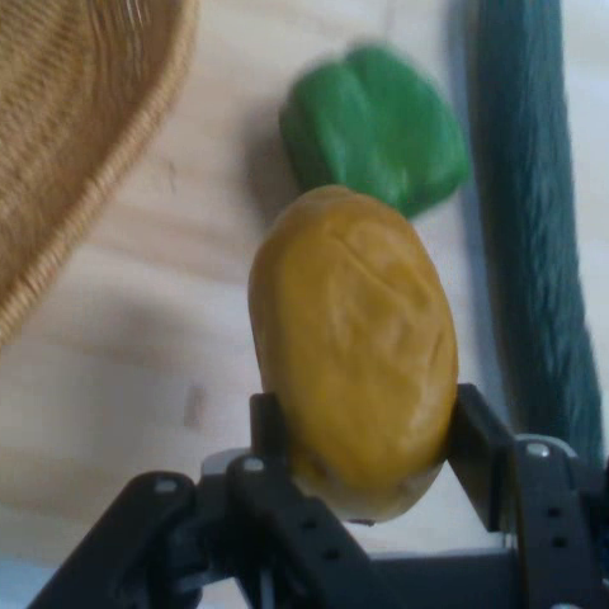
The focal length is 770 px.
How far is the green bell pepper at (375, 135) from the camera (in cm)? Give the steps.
Physical size ≈ 7.1 cm
Edges: (293, 174), (446, 103)
Apparent size = √((446 − 293)² + (174 − 103)²) = 169 px
Depth = focal length × physical size / apparent size = 770 × 7.1 / 169 = 32.3 cm
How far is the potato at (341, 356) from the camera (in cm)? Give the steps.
Physical size ≈ 4.5 cm
Edges: (260, 373), (456, 333)
Apparent size = √((456 − 260)² + (373 − 333)²) = 200 px
Depth = focal length × physical size / apparent size = 770 × 4.5 / 200 = 17.3 cm
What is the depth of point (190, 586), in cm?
13.0
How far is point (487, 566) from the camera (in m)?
0.11
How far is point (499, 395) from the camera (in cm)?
35.4
